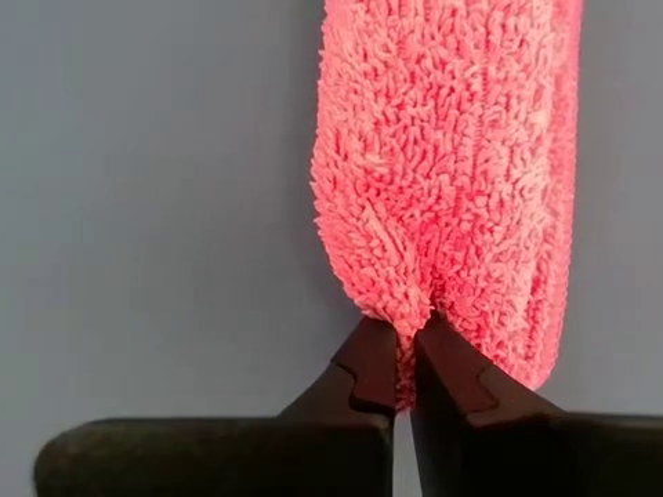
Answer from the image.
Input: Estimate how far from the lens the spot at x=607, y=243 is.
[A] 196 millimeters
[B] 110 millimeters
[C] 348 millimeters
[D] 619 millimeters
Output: [B] 110 millimeters
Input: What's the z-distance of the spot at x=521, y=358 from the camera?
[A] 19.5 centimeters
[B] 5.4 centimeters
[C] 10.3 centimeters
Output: [C] 10.3 centimeters
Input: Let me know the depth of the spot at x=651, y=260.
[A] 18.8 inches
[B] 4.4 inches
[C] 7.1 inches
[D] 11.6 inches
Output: [B] 4.4 inches
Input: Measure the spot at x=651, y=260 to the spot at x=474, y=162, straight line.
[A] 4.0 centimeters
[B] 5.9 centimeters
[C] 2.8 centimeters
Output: [B] 5.9 centimeters
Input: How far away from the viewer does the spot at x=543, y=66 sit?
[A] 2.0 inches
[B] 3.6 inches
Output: [B] 3.6 inches
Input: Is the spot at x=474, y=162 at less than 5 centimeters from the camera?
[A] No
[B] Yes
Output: [A] No
